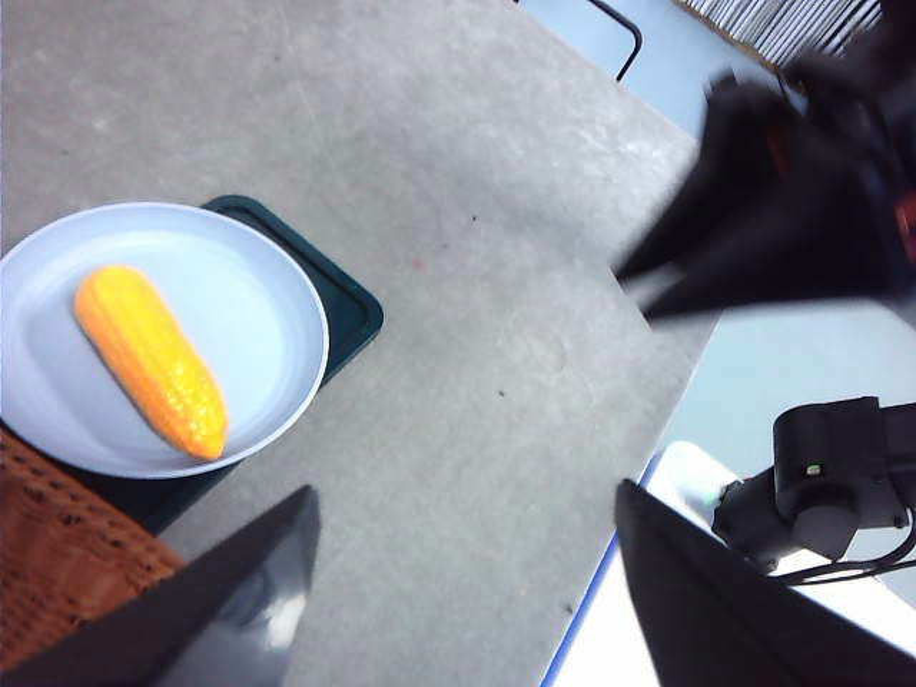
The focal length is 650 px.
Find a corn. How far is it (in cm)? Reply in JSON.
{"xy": [150, 359], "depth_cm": 39.3}
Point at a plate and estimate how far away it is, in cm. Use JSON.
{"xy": [274, 279], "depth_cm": 48.7}
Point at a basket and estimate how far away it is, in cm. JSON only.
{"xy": [50, 550], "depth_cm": 31.2}
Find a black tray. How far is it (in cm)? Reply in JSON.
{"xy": [345, 294], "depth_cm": 51.2}
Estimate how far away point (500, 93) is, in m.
0.75
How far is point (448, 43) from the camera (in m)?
0.77
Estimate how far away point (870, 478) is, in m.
0.40
